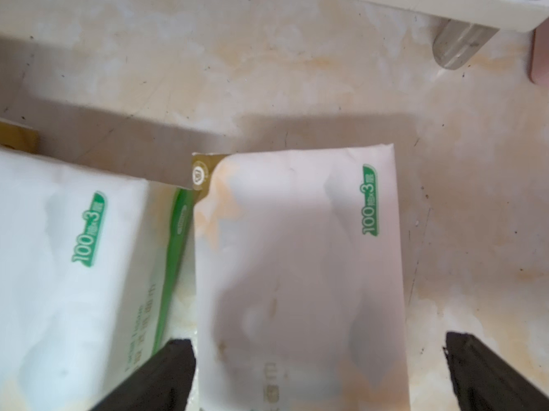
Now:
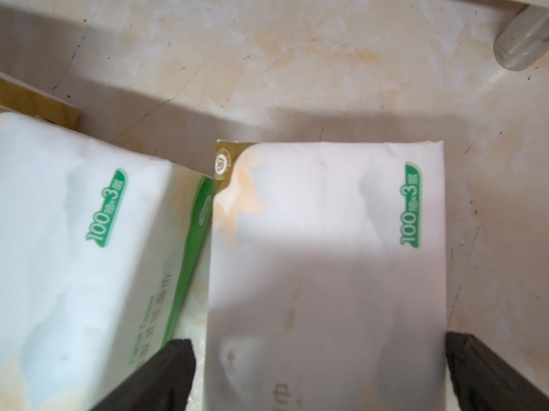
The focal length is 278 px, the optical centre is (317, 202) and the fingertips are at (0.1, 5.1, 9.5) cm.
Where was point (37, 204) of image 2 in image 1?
[16, 234]
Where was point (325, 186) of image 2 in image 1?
[294, 192]
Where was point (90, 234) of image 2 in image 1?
[75, 256]
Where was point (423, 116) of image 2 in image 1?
[376, 115]
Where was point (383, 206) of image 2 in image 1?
[347, 203]
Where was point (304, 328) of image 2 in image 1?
[285, 314]
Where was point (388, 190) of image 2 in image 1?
[350, 189]
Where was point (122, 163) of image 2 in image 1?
[99, 185]
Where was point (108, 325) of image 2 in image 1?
[103, 338]
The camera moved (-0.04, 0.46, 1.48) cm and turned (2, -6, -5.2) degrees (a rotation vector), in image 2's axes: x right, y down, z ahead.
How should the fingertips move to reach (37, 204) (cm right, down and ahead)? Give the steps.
In image 1: (16, 234)
Lens distortion: small
Corrected for the turn = (16, 234) rotated by (-2, 6, 5.2) degrees = (70, 217)
Parallax in x = 70 − 37 = 33 px
Pixels from centre = 70 − 317 = -247 px
Depth = (focal length × move right − pixels from centre × move ahead) / parallax = (278 × (-0.04) − (-247) × 1.48) / 33 = (-11.12 − (-365.56)) / 33 = 354.44 / 33 = 10.7 cm
Right of the camera = (x − centre x) × depth / focal length = (37 − 317) × 10.7 / 278 = -10.8 cm
Down from the camera = (y − centre y) × depth / focal length = (204 − 202) × 10.7 / 278 = 0.1 cm
Offset = (right, down, depth) − fingertips = (-10.8, 0.1, 10.7) − (0.1, 5.1, 9.5) = (-10.9, -5.0, 1.2) cm
If I closed now, would that point be between the fingertips? no
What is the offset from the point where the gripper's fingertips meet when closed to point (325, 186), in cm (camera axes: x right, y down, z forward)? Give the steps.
In image 1: (294, 192)
Lens distortion: small
Corrected for the turn = (294, 192) rotated by (-2, 6, 5.2) degrees = (324, 201)
Parallax in y = 201 − 186 = 15 px
Pixels from centre = 201 − 202 = -1 px
Depth = (focal length × move down − pixels from centre × move ahead) / parallax = (278 × 0.46 − (-1) × 1.48) / 15 = (127.88 − (-1.48)) / 15 = 129.36 / 15 = 8.6 cm
Right of the camera = (x − centre x) × depth / focal length = (325 − 317) × 8.6 / 278 = 0.2 cm
Down from the camera = (y − centre y) × depth / focal length = (186 − 202) × 8.6 / 278 = -0.5 cm
Offset = (right, down, depth) − fingertips = (0.2, -0.5, 8.6) − (0.1, 5.1, 9.5) = (0.1, -5.6, -0.9) cm
If I closed now, would that point be between the fingertips? no
